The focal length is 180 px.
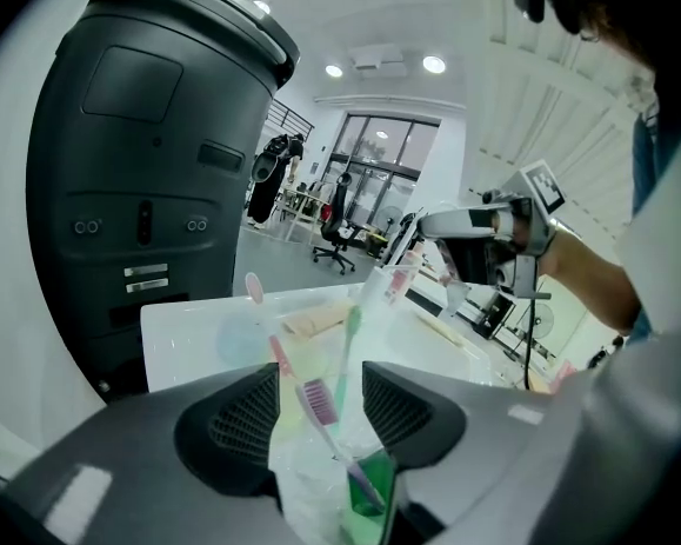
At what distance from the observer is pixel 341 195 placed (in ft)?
6.939

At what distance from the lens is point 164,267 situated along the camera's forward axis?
28.8cm

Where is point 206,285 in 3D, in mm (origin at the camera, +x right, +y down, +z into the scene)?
(-376, 35, 419)

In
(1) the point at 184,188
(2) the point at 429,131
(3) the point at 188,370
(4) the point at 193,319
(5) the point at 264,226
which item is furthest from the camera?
(2) the point at 429,131

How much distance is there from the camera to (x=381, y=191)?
491.1cm

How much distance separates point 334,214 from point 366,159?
410.8cm

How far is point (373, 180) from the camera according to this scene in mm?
5015

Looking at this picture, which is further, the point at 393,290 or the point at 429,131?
the point at 429,131

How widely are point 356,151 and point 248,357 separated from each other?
636.2 centimetres

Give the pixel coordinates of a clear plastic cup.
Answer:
(367, 525)

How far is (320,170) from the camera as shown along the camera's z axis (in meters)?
5.511

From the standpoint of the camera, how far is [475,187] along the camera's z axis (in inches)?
125.75

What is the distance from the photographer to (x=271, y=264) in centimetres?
173.9

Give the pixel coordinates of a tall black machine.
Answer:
(142, 159)

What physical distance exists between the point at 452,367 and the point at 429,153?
5158mm

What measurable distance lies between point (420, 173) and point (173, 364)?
5.207 meters

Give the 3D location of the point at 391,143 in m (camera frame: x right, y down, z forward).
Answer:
(1.541, -3.804, 4.535)

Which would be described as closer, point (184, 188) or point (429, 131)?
point (184, 188)

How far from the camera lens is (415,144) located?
4202 mm
